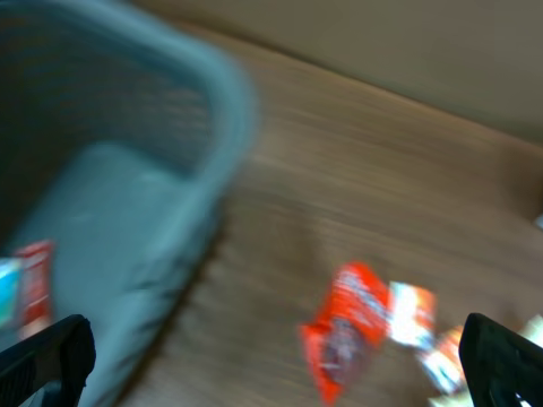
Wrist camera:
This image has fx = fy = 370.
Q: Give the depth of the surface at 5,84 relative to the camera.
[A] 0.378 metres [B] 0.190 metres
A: [A]
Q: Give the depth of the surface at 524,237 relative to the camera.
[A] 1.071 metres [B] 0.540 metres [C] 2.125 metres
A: [B]
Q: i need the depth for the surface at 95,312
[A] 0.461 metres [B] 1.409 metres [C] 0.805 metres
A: [A]
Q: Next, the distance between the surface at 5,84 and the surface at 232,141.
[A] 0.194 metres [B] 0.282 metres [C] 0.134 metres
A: [B]
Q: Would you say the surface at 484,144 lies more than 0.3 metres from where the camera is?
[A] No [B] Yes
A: [B]
